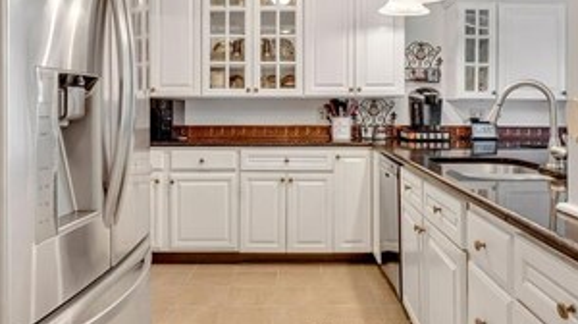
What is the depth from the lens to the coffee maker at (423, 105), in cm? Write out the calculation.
Edges: (424, 87), (425, 128)
Physical span across the line of sight ≈ 32.4 cm
Span in pixels = sqrt((425 - 424)^2 + (128 - 87)^2) = 41 px
Focal length ≈ 510 px
Depth = focal length * physical span / span in pixels = 510 * 32.4 / 41 = 403.0 cm
